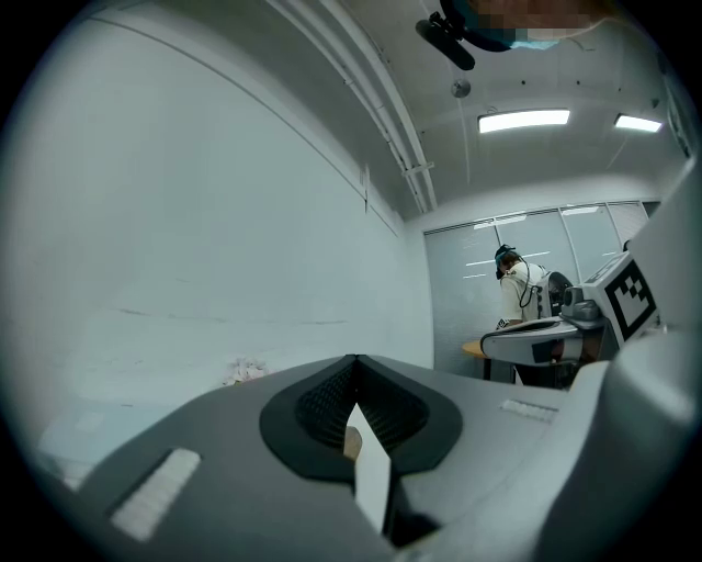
1. I want the one farther from the camera, the point at (x=479, y=301) or the point at (x=375, y=344).
[A] the point at (x=479, y=301)
[B] the point at (x=375, y=344)
[A] the point at (x=479, y=301)
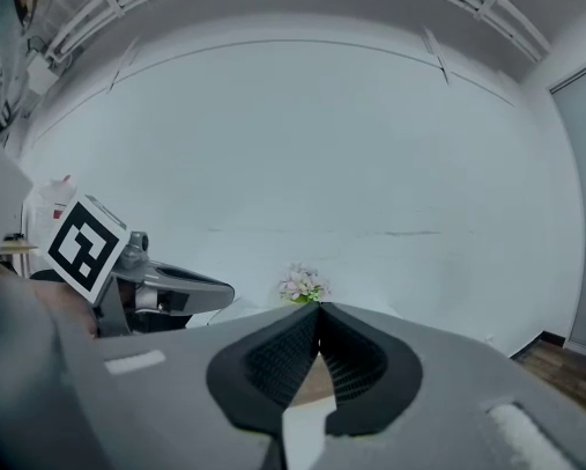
2. I want the one farther from the camera, the point at (x=309, y=335) or the point at (x=467, y=155).
[A] the point at (x=467, y=155)
[B] the point at (x=309, y=335)
[A] the point at (x=467, y=155)
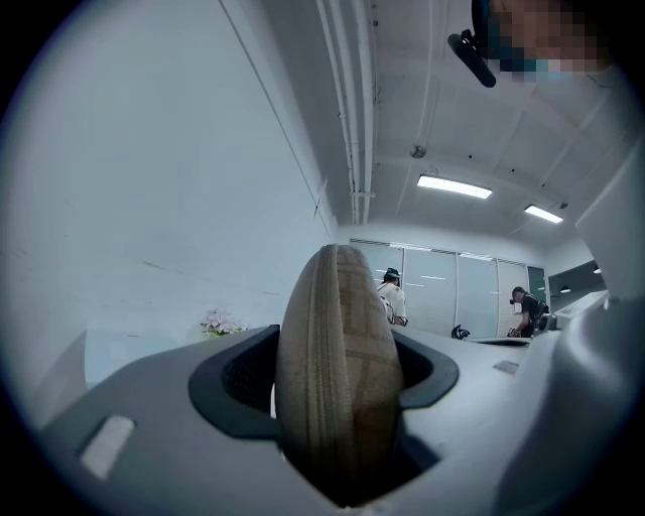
3. I want the one farther from the camera, the point at (x=263, y=133) or the point at (x=409, y=141).
[A] the point at (x=263, y=133)
[B] the point at (x=409, y=141)
[B] the point at (x=409, y=141)
